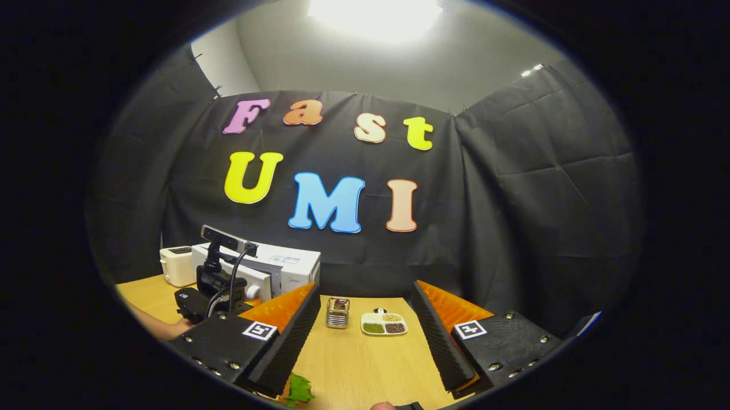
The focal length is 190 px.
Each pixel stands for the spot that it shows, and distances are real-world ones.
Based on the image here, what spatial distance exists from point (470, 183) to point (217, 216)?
1.412 metres

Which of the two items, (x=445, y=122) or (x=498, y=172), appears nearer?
(x=498, y=172)

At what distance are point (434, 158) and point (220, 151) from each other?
129.4cm

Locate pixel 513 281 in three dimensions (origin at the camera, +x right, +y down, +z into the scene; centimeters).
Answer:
(65.1, 36.4, 55.3)

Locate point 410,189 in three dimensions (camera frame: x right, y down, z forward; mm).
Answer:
(238, -120, 962)

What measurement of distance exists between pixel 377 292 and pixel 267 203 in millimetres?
753

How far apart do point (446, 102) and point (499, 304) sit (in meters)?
2.521

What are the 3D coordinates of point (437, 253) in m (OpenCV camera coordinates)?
(0.385, 0.274, 0.909)

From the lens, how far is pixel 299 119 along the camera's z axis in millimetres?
906

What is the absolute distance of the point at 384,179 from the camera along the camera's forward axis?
949 millimetres

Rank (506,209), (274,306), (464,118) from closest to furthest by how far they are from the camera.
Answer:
(274,306) → (506,209) → (464,118)

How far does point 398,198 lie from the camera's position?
0.945m

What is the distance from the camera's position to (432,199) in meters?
0.966

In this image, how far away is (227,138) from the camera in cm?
80.5

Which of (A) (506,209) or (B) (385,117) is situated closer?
(A) (506,209)

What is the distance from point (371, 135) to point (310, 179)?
45.1cm

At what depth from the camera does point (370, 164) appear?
0.949 meters

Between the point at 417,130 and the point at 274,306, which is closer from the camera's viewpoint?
the point at 274,306

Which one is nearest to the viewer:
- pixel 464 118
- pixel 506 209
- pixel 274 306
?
pixel 274 306

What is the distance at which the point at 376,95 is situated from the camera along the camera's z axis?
104.1 centimetres

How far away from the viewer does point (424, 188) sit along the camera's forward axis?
97.5 centimetres

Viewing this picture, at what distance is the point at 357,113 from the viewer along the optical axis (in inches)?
38.67

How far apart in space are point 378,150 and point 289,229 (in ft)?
2.188
